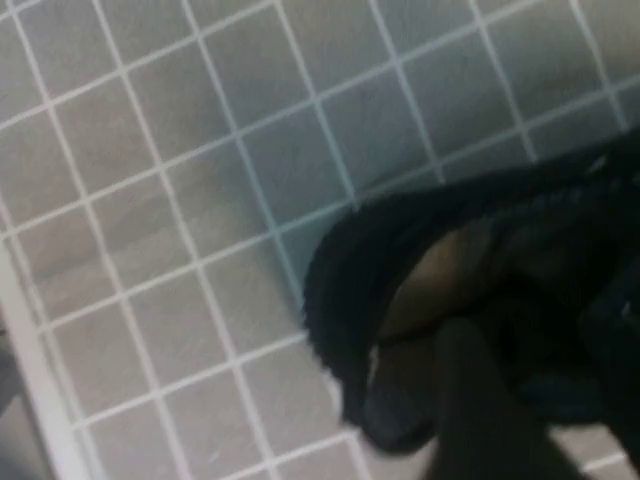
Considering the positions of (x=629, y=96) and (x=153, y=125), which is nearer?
(x=629, y=96)

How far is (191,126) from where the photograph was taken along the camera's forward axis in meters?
0.28

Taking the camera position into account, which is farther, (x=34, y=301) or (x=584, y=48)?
(x=34, y=301)

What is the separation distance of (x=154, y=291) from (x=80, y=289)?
0.04 meters

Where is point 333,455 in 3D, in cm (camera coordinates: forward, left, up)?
(27.5, -1.0, -9.5)

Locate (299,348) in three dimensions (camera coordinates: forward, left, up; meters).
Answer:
(0.277, 0.006, -0.047)

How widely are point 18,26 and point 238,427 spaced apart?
219 millimetres

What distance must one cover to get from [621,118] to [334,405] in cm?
17.7

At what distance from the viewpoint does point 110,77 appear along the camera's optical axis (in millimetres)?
288

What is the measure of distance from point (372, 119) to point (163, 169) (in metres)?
0.10

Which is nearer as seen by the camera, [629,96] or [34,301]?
[629,96]

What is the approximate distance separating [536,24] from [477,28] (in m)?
0.03

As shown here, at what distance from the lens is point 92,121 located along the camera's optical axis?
0.947ft

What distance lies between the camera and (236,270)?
0.920ft

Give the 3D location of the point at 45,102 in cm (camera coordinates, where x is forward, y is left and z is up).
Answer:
(29.2, 12.8, 6.9)

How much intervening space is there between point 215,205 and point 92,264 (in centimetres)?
6.6

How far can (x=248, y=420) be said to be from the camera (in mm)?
280

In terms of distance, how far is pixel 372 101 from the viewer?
0.894ft

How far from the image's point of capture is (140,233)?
28.6cm

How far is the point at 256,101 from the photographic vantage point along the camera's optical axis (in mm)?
279

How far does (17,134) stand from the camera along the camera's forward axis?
29.3cm
